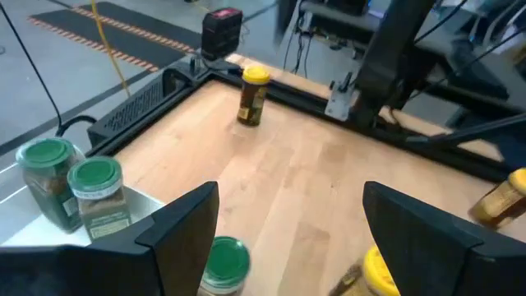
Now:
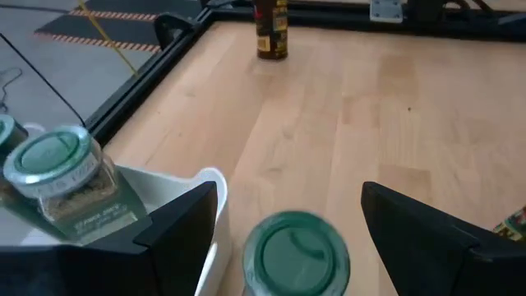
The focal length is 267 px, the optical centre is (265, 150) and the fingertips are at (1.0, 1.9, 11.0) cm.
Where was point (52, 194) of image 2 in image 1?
[90, 198]
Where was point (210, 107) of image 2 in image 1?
[192, 151]
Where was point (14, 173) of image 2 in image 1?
[73, 180]
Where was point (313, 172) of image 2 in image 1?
[254, 217]
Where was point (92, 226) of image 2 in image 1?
[100, 222]
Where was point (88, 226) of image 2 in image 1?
[98, 222]
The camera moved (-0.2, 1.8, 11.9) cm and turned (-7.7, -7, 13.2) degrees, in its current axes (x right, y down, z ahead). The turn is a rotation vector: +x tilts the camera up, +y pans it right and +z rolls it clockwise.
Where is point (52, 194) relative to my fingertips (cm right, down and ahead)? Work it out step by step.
Same point in image 1: (90, 198)
Lens distortion: small
Without the rotation = (90, 198) rotated by (7.7, 7, -13.2) degrees = (146, 192)
Disparity in x = 146 - 52 = 94 px
Pixels from centre = 146 - 265 = -119 px
Depth = (focal length · move right - pixels from centre · move ahead) / disparity = (267 · (-0.2) - (-119) · 11.9) / 94 = (-53.4 - (-1416.1)) / 94 = 1362.7 / 94 = 14.5 cm
Right of the camera ≈ -11.7 cm
Down from the camera ≈ 2.4 cm
Offset = (right, down, depth) - fingertips = (-11.7, 2.4, 14.5) - (1.0, 1.9, 11.0) = (-12.7, 0.5, 3.5) cm
Between the fingers? no
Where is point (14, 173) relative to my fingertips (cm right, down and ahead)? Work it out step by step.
Same point in image 1: (73, 180)
Lens distortion: small
Without the rotation = (73, 180) rotated by (7.7, 7, -13.2) degrees = (128, 179)
Disparity in x = 128 - 14 = 114 px
Pixels from centre = 128 - 265 = -137 px
Depth = (focal length · move right - pixels from centre · move ahead) / disparity = (267 · (-0.2) - (-137) · 11.9) / 114 = (-53.4 - (-1630.3)) / 114 = 1576.9 / 114 = 13.8 cm
Right of the camera = (x - centre x) · depth / focal length = (14 - 265) · 13.8 / 267 = -13.0 cm
Down from the camera = (y - centre y) · depth / focal length = (173 - 150) · 13.8 / 267 = 1.2 cm
Offset = (right, down, depth) - fingertips = (-13.0, 1.2, 13.8) - (1.0, 1.9, 11.0) = (-14.0, -0.7, 2.8) cm
Between the fingers? no
